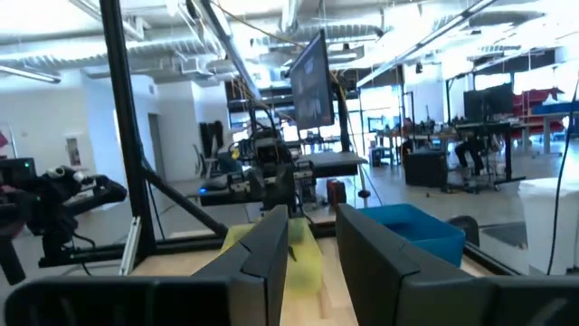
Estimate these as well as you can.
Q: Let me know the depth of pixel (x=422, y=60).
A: 5.09 m
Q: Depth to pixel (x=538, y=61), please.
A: 4.88 m
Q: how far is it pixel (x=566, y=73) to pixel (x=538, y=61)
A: 0.45 m
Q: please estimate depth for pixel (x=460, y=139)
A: 4.60 m
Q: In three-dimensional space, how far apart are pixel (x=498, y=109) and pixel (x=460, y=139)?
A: 0.65 m
